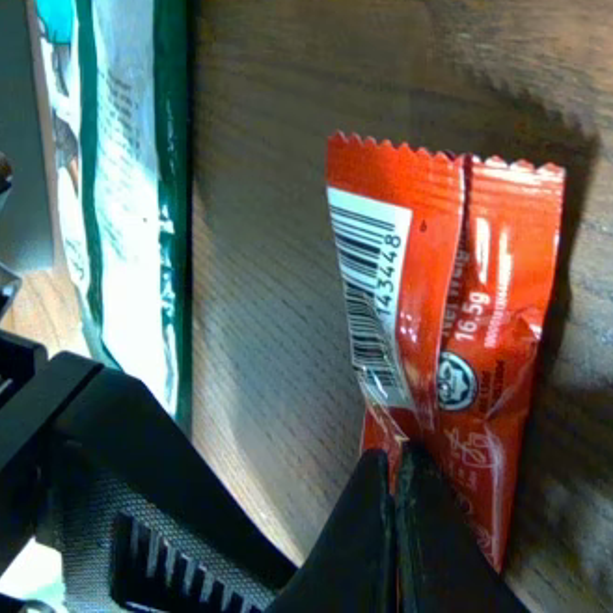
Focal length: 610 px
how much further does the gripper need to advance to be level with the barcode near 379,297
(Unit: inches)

0.3 in.

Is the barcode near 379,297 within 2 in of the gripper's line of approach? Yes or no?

Yes.

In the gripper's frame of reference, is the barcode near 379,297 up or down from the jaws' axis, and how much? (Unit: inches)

Up: 1.2 in.

